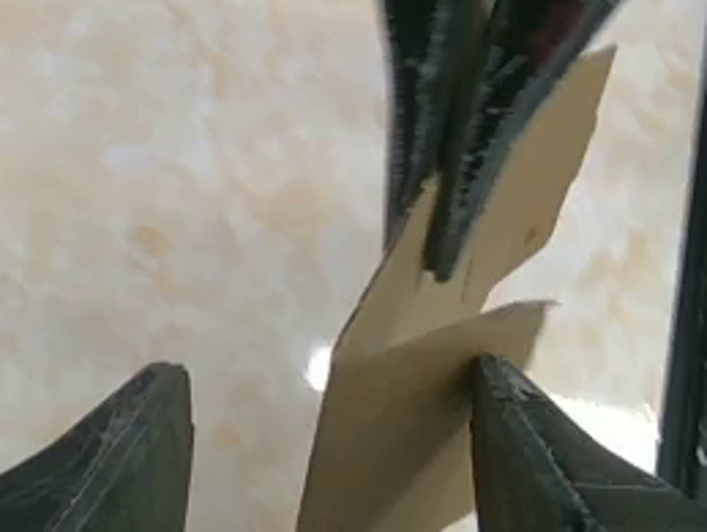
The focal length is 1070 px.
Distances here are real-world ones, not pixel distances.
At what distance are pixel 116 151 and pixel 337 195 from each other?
0.12 meters

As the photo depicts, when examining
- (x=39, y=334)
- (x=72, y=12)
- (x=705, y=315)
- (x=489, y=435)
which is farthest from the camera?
(x=72, y=12)

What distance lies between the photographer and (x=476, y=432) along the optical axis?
147 millimetres

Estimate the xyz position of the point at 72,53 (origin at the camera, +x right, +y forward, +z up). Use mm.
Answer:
(-159, 597, 120)

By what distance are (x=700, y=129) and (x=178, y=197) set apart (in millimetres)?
297

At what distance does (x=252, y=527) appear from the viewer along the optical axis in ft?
1.65

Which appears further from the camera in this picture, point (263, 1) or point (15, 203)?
point (263, 1)

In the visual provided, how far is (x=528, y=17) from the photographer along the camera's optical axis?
148 mm

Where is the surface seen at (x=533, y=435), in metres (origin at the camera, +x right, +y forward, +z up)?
(0.019, 0.113, -0.018)

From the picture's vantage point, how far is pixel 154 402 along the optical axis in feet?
0.41

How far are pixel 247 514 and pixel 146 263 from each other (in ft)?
0.46

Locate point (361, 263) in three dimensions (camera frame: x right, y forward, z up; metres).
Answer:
(0.004, 0.561, 0.001)

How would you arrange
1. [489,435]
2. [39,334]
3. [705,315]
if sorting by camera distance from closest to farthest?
1. [489,435]
2. [39,334]
3. [705,315]

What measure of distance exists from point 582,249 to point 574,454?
0.48 metres

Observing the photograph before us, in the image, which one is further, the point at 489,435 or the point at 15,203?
the point at 15,203

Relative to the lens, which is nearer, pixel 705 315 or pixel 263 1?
pixel 705 315

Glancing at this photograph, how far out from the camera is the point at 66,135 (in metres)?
0.58

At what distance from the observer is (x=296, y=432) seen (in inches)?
20.61

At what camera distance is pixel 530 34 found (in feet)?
0.49

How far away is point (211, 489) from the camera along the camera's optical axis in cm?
50.9

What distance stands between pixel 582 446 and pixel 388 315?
0.186ft

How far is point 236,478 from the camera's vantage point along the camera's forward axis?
51.2 cm

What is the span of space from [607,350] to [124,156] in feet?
0.90
